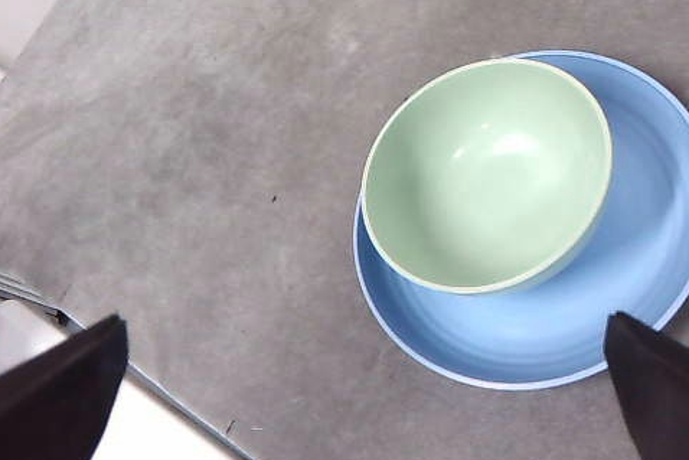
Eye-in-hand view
Q: The green bowl at (x=487, y=179) on the left side of the tool? Reply YES or NO.
A: NO
Q: How much should the claw move across and up or down to aim at the blue plate at (x=535, y=338)? Answer in inches.
A: 3.5 in right, then 5.1 in down
Q: Is the green bowl at (x=487, y=179) beyond where the jaws end up after a 20 in advance along their pointing direction? Reply YES or NO.
A: NO
Q: Estimate how much forward motion is left before the fingertips draw even with the blue plate at (x=535, y=338). Answer in inches.
A: 7.2 in
